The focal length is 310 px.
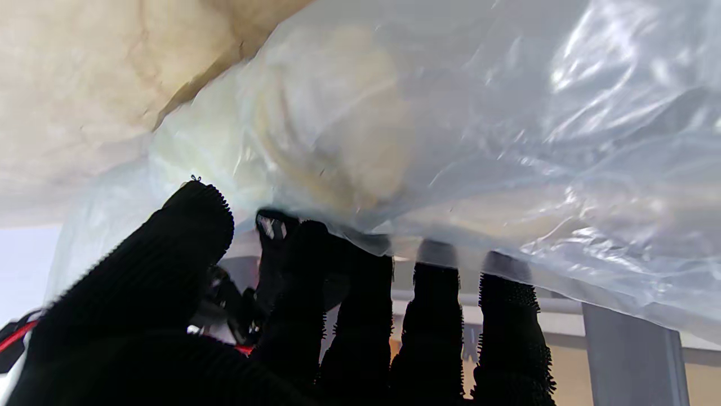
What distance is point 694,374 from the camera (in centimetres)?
31.8

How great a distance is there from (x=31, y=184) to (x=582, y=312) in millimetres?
681

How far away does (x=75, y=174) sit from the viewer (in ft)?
1.081

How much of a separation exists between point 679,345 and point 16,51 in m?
0.579

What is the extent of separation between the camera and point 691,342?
1.051ft

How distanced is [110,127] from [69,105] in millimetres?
42

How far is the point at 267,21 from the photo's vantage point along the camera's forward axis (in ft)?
0.455

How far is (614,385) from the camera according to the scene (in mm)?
361

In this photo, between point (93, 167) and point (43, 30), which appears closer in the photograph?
point (43, 30)

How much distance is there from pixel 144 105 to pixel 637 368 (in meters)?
0.547

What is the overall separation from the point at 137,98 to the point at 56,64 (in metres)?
0.046

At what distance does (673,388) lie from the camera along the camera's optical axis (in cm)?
32.6

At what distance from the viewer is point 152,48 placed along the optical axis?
5.69 inches

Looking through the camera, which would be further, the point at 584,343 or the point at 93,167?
the point at 584,343

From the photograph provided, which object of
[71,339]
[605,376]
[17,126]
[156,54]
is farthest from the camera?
[605,376]

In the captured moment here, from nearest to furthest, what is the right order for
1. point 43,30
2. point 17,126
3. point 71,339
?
point 71,339, point 43,30, point 17,126

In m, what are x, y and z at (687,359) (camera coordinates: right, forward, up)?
(0.360, 0.322, -0.157)

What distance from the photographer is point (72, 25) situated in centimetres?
12.1

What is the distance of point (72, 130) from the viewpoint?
21.9 centimetres

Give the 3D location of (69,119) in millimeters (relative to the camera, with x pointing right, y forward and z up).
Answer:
(-188, 201, 62)

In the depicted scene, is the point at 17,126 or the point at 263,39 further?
the point at 17,126

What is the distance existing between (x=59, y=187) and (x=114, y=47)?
348 mm

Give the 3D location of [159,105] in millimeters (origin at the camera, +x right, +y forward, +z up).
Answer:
(-127, 201, 71)
